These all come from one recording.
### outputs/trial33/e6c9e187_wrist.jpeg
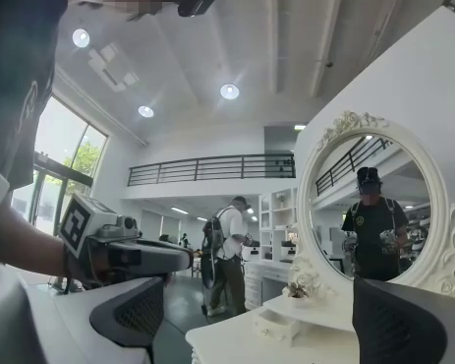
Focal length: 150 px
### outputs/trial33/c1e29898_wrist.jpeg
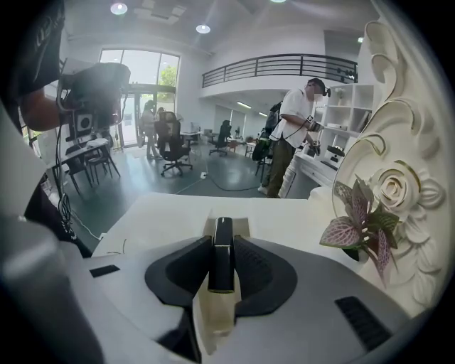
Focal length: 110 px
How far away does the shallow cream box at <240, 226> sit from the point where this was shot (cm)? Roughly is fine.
16 cm
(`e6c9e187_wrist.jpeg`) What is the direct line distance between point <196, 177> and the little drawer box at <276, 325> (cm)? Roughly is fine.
438 cm
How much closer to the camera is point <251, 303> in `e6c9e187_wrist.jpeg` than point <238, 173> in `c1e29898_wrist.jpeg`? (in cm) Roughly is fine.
89 cm
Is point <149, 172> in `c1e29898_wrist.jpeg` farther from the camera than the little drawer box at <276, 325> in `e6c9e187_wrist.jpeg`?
Yep
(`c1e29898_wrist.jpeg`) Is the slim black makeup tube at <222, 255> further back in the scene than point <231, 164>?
Nope
